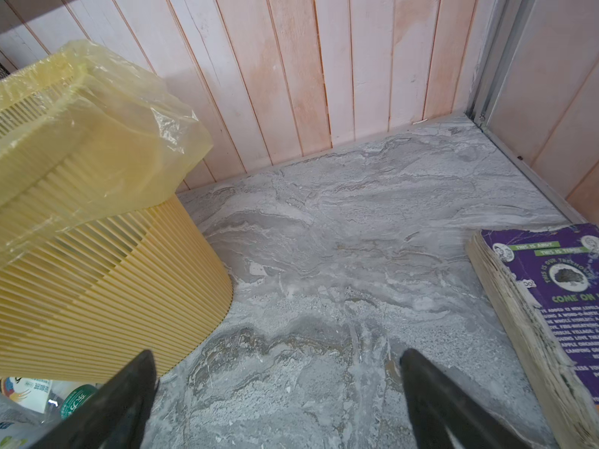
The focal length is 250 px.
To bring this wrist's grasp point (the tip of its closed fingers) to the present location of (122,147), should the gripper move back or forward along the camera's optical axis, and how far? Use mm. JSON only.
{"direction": "forward", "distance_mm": 71}

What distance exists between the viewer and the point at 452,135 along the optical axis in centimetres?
47.6

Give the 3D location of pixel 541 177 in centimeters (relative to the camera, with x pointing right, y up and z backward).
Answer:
(39.4, 7.3, -45.1)

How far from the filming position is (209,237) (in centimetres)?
45.9

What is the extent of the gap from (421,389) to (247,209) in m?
0.426

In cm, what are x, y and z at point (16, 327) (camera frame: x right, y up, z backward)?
(-20.7, -7.1, -16.5)

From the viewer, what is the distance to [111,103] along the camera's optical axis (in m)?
0.162

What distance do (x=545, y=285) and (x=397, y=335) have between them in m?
0.157

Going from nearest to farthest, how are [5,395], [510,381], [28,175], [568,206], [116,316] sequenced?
[28,175] → [116,316] → [510,381] → [5,395] → [568,206]

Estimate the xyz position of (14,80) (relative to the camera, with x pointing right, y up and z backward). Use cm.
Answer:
(-31.6, 15.0, -24.5)

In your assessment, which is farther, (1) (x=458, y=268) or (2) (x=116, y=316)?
(1) (x=458, y=268)

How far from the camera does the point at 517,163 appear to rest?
460mm

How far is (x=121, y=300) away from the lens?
21.4 centimetres

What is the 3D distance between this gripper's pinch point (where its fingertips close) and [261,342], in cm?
26.4

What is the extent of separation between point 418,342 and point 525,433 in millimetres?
99

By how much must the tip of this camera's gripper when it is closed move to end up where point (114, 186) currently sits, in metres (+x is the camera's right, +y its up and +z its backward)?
(-0.121, 0.074, -0.071)

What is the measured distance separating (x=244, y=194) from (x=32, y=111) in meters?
0.320

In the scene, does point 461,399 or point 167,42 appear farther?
point 167,42

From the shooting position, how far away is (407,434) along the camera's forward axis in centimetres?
26.1

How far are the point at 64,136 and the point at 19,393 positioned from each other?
1.256ft

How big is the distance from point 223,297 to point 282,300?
84 mm

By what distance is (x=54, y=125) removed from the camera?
129mm

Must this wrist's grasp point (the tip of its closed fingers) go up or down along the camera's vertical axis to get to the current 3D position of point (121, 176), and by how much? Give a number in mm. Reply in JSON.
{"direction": "up", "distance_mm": 81}

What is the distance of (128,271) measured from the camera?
8.11 inches

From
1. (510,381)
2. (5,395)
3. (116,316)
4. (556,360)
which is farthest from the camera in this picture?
(5,395)

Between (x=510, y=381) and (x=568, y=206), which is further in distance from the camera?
(x=568, y=206)

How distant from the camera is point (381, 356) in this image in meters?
0.303
